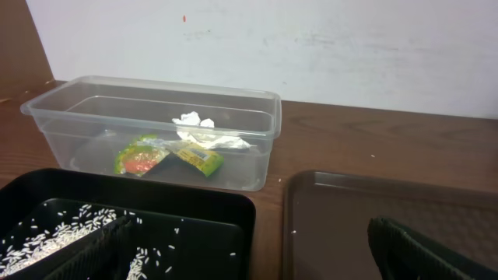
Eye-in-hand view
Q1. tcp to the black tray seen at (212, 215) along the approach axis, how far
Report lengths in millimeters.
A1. Around 153mm to go.

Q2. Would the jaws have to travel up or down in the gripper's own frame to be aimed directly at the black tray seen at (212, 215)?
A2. Move down.

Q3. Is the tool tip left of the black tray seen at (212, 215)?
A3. No

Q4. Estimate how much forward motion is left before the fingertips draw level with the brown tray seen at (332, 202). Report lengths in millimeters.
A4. 193mm more.

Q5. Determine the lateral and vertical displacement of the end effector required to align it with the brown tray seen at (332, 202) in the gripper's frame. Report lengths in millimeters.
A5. Shift 109mm to the right and 149mm down.

